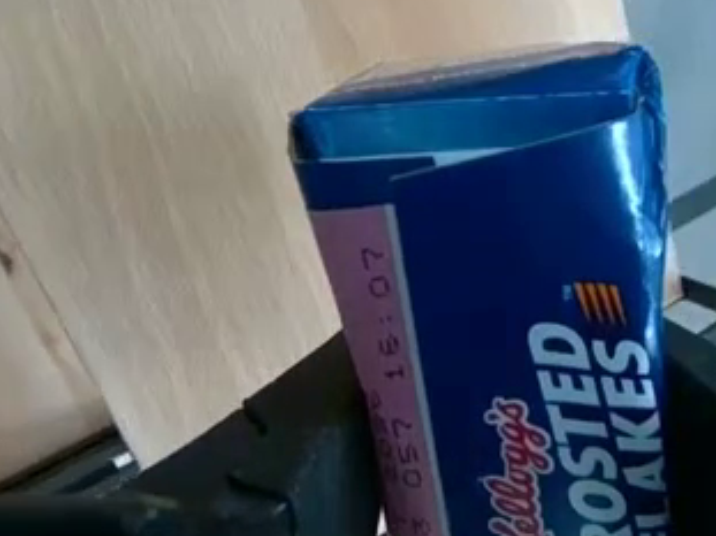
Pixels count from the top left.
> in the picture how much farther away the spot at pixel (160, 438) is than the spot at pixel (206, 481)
158mm
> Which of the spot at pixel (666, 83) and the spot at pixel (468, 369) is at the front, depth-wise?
the spot at pixel (468, 369)
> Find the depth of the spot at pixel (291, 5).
202mm
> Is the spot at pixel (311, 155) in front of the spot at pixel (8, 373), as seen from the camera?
yep
